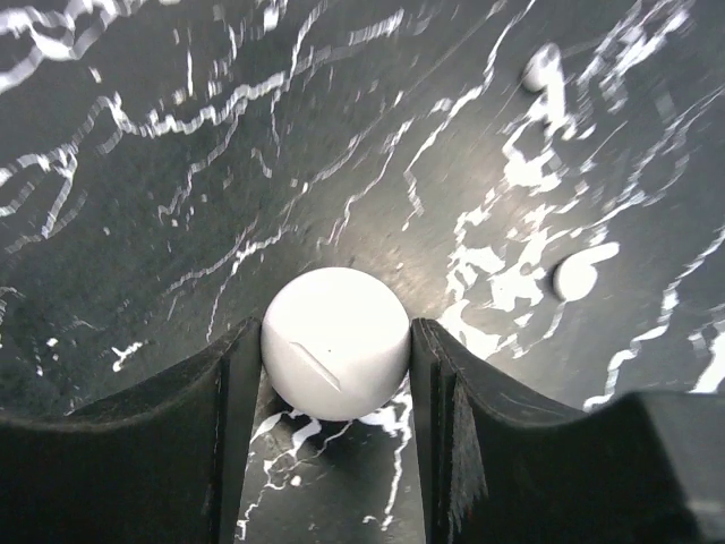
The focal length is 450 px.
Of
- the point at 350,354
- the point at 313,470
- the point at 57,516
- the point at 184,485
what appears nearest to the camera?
the point at 57,516

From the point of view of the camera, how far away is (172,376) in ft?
0.299

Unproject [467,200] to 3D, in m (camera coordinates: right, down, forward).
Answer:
(0.047, -0.034, 0.202)

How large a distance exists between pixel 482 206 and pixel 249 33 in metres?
0.132

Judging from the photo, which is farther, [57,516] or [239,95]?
[239,95]

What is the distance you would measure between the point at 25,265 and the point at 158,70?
103 mm

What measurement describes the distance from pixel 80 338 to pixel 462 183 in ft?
0.593

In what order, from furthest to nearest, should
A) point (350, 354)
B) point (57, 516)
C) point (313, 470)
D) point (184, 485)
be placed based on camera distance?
point (313, 470), point (350, 354), point (184, 485), point (57, 516)

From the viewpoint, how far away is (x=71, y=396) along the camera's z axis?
188 millimetres

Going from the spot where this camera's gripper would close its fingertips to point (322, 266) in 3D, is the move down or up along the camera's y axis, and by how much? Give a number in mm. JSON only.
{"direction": "up", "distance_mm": 21}

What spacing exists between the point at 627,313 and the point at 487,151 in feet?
0.320

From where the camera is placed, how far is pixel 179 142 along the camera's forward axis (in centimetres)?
19.7

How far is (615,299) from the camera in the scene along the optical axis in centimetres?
20.2

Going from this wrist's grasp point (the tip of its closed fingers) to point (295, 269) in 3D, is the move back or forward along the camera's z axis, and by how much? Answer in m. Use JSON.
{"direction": "forward", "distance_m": 0.047}

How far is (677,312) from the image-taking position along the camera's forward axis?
203 mm

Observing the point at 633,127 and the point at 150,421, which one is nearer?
the point at 150,421

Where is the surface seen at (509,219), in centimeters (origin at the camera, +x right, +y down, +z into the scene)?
(6.6, -2.6, 20.2)

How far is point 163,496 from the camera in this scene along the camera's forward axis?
6.9 centimetres

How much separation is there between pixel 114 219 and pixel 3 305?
59mm

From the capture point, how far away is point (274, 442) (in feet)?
0.627

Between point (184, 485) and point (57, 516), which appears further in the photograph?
point (184, 485)

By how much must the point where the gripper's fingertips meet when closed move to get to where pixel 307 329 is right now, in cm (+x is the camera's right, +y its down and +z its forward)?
(-0.9, -0.1, -1.4)

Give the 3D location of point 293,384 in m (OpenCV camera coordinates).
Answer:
(-0.022, 0.034, 0.138)

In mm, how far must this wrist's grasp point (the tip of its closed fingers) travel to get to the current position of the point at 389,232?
64

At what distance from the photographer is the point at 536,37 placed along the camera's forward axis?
0.684 ft

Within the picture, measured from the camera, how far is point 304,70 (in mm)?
202

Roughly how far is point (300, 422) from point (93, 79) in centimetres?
17.8
